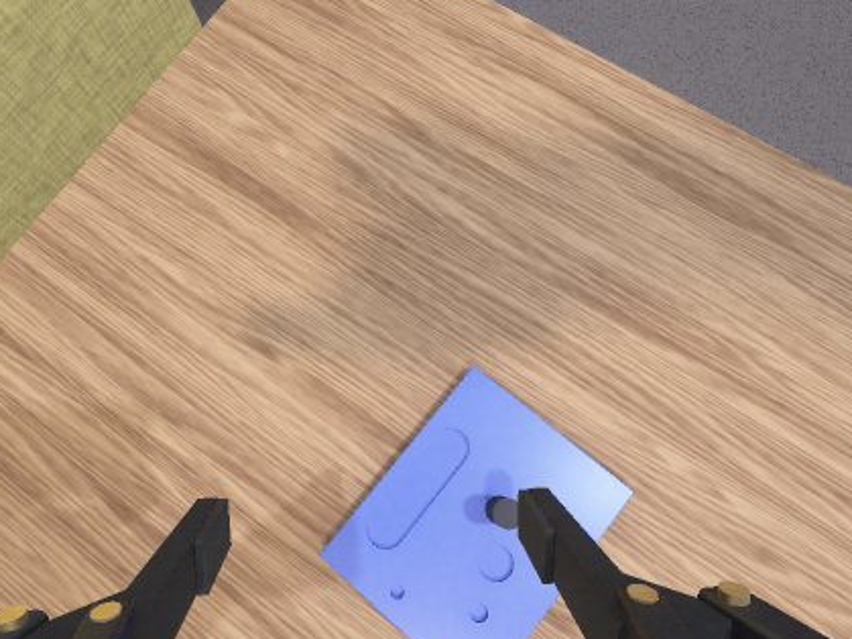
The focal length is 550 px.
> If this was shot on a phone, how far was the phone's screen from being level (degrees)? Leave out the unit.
16
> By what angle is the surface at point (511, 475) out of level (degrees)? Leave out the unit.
0
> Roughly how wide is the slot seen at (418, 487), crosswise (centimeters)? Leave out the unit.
2
